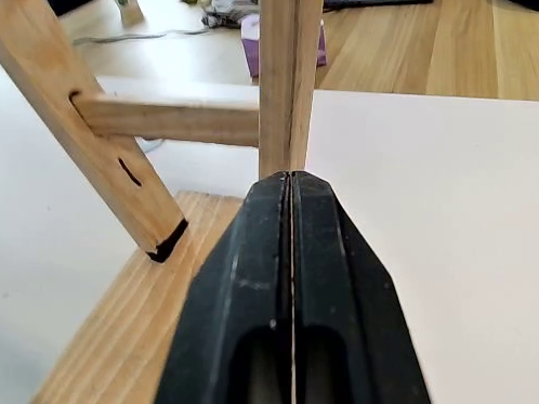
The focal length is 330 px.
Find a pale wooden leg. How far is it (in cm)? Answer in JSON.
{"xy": [153, 213], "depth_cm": 24.9}
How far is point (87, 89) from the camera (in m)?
0.194
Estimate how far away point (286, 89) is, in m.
0.125
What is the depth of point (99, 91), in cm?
19.9
